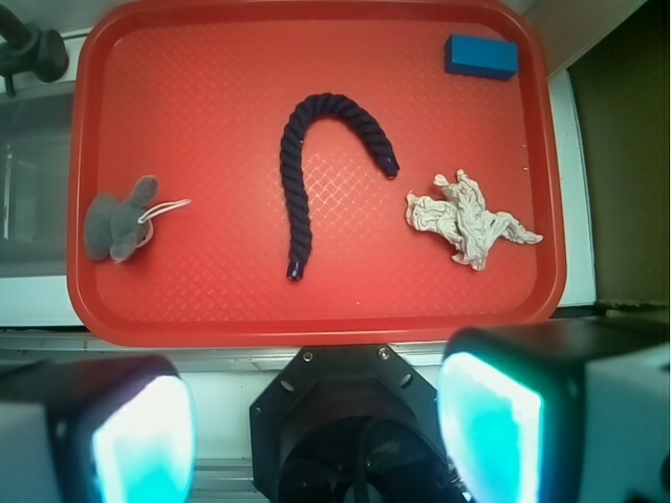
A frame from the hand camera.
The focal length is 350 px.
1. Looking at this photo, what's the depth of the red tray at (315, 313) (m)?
approx. 0.286 metres
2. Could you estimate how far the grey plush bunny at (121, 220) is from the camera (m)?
approx. 0.256 metres
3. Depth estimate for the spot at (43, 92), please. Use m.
approx. 0.309 metres
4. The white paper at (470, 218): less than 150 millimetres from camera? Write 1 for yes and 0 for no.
0
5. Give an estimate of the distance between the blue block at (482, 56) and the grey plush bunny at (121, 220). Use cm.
approx. 33.5 centimetres
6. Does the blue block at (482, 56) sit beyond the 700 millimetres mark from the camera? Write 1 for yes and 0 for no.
0
